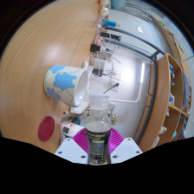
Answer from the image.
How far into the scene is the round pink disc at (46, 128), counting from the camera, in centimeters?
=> It's roughly 16.7 centimeters from the lens.
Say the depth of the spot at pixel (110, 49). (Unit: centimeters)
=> Somewhere near 57.9 centimeters.
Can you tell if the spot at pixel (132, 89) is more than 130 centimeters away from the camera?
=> no
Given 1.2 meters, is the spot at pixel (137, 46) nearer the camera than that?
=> yes
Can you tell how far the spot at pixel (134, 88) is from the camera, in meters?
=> Roughly 0.569 meters from the viewpoint.
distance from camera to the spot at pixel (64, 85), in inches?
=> 4.8 inches.
